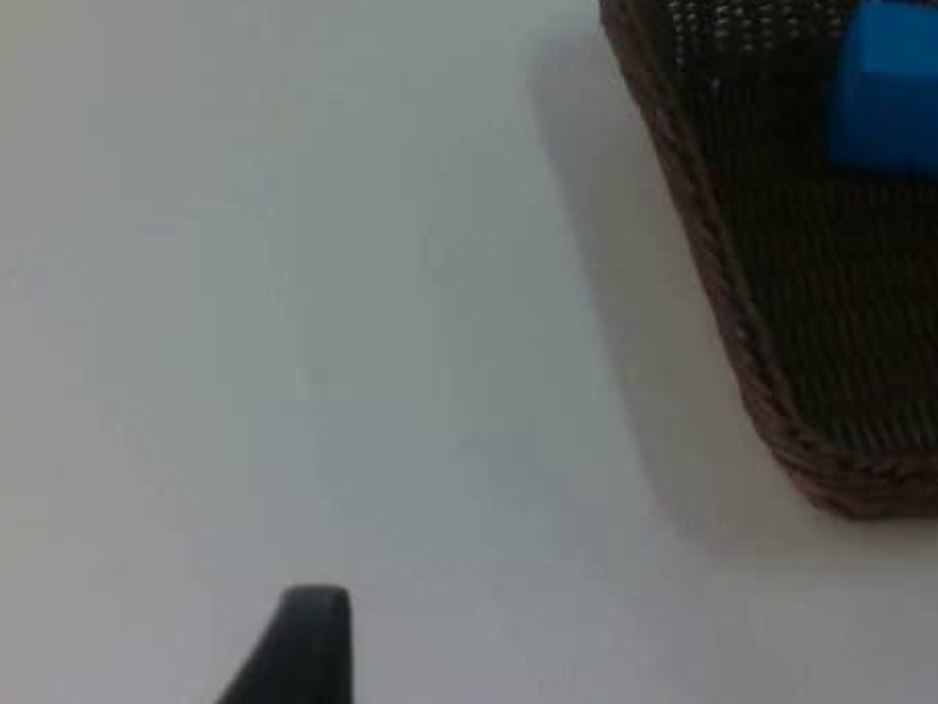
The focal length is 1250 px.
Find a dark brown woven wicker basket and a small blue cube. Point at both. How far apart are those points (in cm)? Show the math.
Dark brown woven wicker basket: pixel (873, 300), depth: about 50.1 cm
Small blue cube: pixel (914, 66), depth: about 50.6 cm
Offset in the image plane: about 9.5 cm
Depth offset = 50.6 - 50.1 = 0.5 cm
Total distance = sqrt(offset in the image plane^2 + depth offset^2) = sqrt(9.5^2 + 0.5^2) = 9.5 cm
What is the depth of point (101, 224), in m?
0.549
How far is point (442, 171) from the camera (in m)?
0.569
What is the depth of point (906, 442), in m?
0.457
